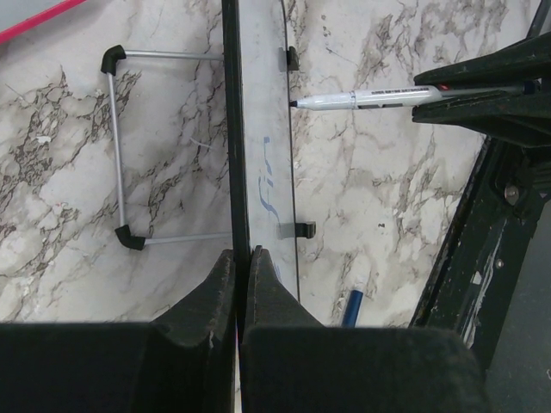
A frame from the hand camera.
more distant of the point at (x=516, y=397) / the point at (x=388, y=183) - The point at (x=516, y=397)
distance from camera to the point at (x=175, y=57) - 0.318 m
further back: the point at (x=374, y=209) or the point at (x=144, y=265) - The point at (x=374, y=209)
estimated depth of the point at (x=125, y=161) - 0.295 m
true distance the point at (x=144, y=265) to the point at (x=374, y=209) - 0.246 m
